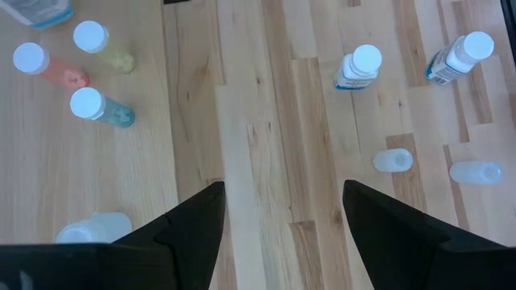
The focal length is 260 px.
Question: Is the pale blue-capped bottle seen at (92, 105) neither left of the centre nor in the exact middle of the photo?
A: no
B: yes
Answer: A

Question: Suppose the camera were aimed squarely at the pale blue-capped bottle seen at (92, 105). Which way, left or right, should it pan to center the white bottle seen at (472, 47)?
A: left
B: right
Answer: B

